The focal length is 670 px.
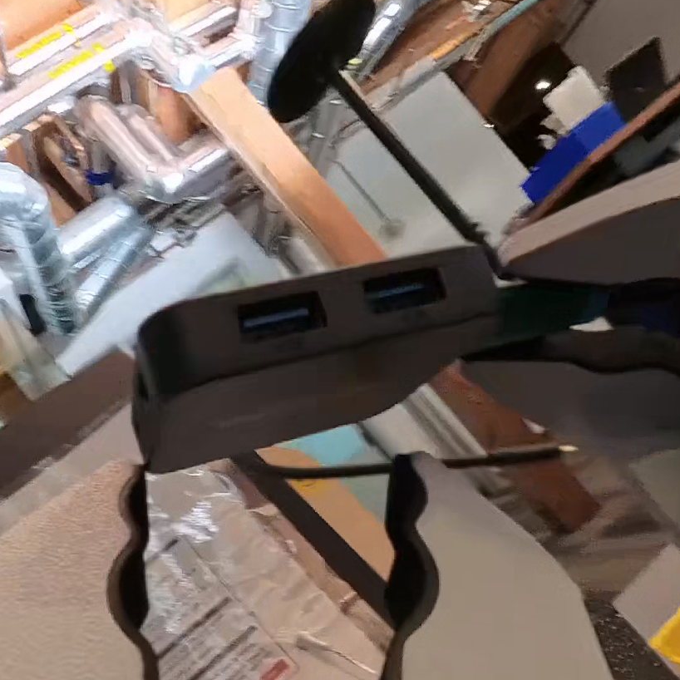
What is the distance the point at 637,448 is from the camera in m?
0.150

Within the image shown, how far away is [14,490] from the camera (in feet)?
1.487

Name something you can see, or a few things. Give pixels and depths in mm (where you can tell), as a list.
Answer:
- flat black rectangular plastic switch (310, 374): 107 mm
- black braided HDMI cable (553, 307)

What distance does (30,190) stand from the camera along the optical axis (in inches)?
112.06

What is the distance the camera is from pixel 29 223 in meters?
2.930
